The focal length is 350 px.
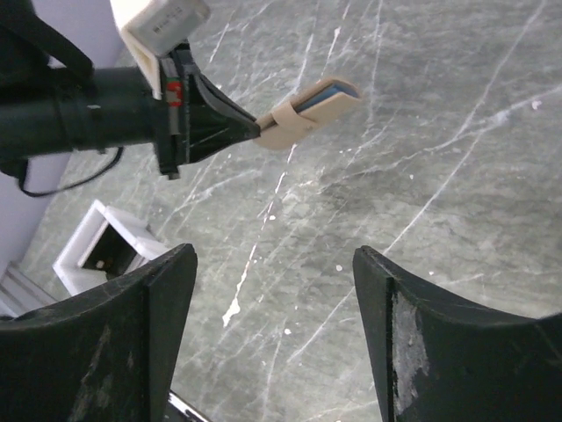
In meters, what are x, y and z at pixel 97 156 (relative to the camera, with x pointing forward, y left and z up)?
(0.669, 0.372, 0.101)

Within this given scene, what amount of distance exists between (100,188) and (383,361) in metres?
0.66

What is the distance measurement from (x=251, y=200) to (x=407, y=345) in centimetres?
40.5

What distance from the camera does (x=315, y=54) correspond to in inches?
19.69

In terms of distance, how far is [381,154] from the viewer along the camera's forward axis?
412 millimetres

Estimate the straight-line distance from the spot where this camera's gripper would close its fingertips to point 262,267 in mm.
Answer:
295

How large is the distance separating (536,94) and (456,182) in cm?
12.1

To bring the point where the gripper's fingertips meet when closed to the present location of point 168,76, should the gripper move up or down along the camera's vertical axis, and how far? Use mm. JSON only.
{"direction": "up", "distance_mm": 99}

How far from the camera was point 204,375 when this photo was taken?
43.0 centimetres

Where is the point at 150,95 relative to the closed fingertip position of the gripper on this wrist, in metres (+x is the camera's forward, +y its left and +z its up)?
(0.088, 0.092, 0.095)

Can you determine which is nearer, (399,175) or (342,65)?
(399,175)

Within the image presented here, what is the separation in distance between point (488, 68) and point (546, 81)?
0.06m

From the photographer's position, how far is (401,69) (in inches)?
17.02

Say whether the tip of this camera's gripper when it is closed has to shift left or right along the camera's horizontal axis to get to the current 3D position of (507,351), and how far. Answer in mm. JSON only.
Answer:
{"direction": "right", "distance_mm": 34}

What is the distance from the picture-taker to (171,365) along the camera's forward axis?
0.12 m

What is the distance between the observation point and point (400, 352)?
0.09m

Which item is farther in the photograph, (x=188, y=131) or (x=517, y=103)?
(x=517, y=103)

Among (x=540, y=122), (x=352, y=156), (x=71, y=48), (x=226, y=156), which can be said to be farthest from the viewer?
(x=226, y=156)

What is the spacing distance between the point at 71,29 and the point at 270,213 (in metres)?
0.59

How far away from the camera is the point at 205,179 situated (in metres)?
0.52

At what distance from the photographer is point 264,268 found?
17.18 inches

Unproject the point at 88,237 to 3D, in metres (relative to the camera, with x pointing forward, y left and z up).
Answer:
(0.508, 0.296, -0.043)

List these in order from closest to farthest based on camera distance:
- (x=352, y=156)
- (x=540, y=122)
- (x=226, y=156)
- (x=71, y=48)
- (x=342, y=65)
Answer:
(x=71, y=48), (x=540, y=122), (x=352, y=156), (x=342, y=65), (x=226, y=156)

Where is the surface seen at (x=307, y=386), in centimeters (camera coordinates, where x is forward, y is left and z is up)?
(37.2, -2.2, -19.2)

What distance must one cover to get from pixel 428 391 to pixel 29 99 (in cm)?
26.7

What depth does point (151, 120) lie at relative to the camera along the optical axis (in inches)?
9.61

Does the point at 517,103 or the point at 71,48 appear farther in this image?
the point at 517,103
